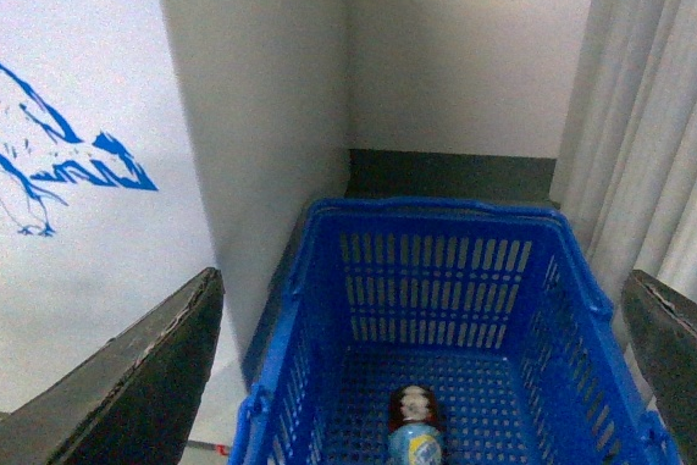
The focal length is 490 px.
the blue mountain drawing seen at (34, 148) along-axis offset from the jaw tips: 22.5 cm
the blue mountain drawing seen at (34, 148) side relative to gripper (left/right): left
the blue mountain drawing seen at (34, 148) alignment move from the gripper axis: left: 24.9 cm, down: 8.1 cm
